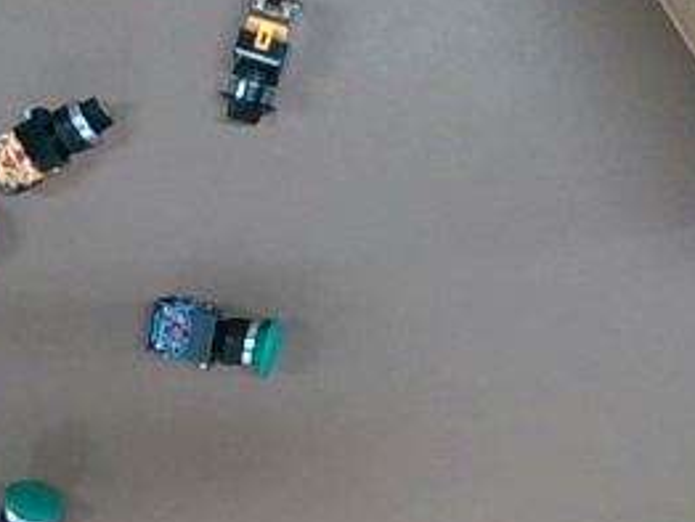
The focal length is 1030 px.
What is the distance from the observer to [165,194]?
64.8 centimetres

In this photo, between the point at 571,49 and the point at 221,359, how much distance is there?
287 millimetres

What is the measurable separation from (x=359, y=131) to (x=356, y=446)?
20.4cm

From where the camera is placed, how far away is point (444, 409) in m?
0.664

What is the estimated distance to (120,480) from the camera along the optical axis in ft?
2.215

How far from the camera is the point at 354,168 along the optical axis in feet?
2.113

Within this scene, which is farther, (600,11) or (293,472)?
(293,472)

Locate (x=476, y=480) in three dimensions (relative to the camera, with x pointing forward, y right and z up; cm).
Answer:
(67.0, 8.5, -14.5)

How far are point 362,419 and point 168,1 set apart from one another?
28.9 cm

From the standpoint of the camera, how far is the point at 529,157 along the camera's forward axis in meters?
0.641

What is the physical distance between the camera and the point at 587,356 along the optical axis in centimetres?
65.7

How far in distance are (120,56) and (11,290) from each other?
16.4 cm

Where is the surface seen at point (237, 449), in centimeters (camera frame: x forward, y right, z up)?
(67.0, -7.2, -12.4)

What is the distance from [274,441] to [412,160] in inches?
7.98

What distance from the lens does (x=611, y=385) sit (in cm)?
66.0

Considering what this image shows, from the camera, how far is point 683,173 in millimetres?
640

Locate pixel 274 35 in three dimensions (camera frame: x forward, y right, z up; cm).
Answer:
(60.1, -4.2, 13.0)

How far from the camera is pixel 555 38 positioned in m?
0.631

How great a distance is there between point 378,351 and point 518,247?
111 mm
